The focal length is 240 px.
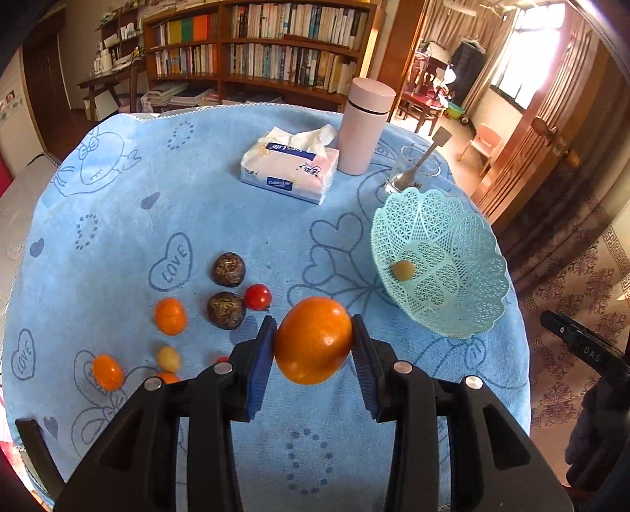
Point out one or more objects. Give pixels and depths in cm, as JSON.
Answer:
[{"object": "tissue pack", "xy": [289, 166], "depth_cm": 30.8}, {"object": "spoon", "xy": [414, 169], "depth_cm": 32.1}, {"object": "red tomato", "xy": [257, 296], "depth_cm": 24.5}, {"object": "mint lattice basket", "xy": [465, 221], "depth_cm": 31.5}, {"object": "pale fruit", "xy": [168, 358], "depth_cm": 19.7}, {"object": "pink flask", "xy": [364, 130], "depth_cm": 31.3}]

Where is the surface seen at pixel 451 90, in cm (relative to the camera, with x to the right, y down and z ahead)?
(243.5, -296.9, 294.3)

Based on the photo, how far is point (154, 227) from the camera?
282 millimetres

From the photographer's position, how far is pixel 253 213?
0.316m

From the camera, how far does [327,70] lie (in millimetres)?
909

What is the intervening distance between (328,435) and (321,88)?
4.353 feet

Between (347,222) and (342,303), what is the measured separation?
0.116 metres

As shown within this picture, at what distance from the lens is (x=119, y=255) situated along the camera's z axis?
25.3cm

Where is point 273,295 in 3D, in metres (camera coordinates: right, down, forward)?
(-0.044, 0.040, 0.268)

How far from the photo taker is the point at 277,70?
99.8 centimetres

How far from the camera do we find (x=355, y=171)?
38.5 centimetres

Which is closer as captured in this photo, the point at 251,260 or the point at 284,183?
the point at 251,260

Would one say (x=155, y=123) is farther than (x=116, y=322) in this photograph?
Yes

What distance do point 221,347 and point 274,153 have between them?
0.257 meters

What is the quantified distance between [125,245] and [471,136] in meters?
4.103

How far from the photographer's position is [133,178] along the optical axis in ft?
1.050

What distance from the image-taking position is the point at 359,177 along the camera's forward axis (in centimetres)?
38.7

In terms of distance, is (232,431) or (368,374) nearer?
(368,374)
